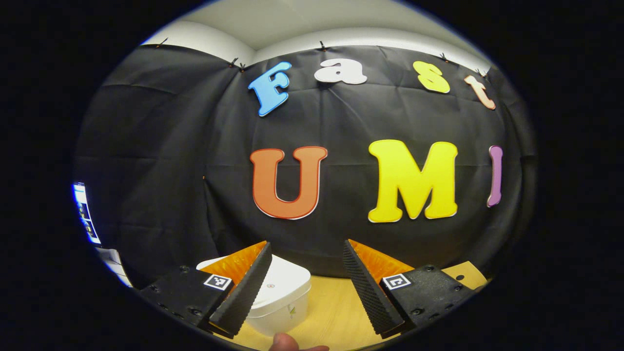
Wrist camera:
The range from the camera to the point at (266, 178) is 57.6 centimetres.
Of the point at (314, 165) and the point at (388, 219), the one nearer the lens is the point at (388, 219).
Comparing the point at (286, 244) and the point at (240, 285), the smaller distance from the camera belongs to the point at (240, 285).
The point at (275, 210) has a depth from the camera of 55.8 centimetres.
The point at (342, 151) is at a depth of 51.8 centimetres.
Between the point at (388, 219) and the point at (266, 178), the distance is 46.7 centimetres.
